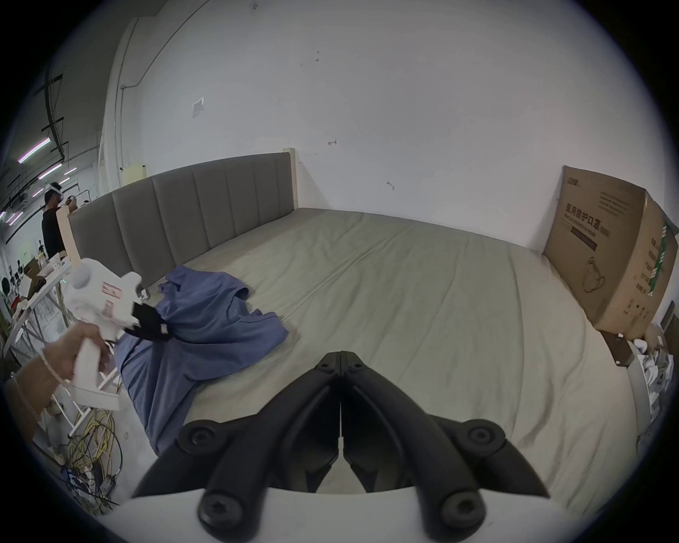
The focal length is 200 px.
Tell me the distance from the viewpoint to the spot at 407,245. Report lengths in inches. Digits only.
27.5

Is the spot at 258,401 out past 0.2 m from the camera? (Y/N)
Y.

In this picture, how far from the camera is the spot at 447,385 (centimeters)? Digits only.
25.8

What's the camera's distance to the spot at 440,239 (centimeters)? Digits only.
76.4

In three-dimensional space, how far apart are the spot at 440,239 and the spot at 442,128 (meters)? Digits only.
0.540

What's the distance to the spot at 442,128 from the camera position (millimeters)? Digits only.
703

